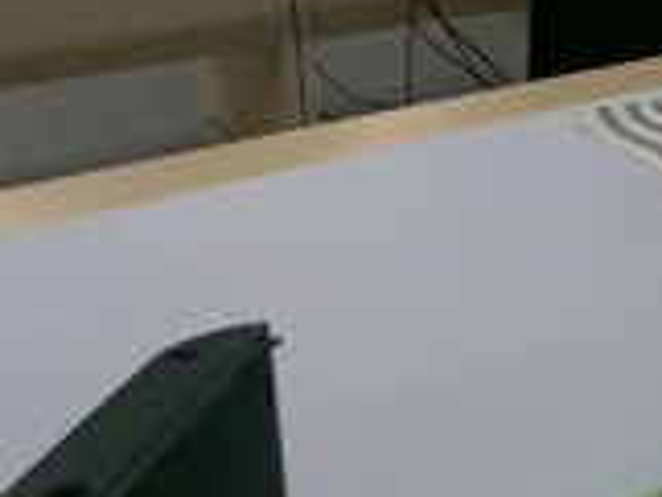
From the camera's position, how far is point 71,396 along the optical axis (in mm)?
332

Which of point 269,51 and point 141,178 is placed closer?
point 141,178

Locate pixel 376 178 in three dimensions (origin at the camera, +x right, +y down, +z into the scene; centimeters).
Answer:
(2.5, -3.6, 47.3)

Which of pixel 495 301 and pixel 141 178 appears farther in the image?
pixel 141 178

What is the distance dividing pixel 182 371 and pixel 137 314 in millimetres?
293

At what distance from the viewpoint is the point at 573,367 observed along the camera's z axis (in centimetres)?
32.5

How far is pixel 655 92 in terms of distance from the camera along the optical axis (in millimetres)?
567

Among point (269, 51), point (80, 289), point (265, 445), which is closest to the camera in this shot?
point (265, 445)

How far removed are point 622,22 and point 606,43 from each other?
54mm

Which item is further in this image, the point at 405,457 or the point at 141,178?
the point at 141,178

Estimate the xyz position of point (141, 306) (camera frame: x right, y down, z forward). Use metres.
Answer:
(-0.072, 0.024, 0.381)

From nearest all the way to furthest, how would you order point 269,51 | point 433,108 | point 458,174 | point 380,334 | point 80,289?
1. point 380,334
2. point 80,289
3. point 458,174
4. point 433,108
5. point 269,51

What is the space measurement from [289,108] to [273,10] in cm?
20.7

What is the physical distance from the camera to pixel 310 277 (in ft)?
1.294

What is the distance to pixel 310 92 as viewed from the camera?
76.87 inches

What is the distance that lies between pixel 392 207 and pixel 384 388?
141 millimetres

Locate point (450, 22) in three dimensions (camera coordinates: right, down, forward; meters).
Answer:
(0.270, -0.507, 2.030)

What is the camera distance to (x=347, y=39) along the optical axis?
197.2 cm

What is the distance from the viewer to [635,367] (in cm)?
32.1

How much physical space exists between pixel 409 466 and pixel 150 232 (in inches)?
7.79

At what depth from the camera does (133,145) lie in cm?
215.7

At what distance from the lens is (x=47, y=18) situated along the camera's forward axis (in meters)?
1.700

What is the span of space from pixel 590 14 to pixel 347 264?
123.8 centimetres
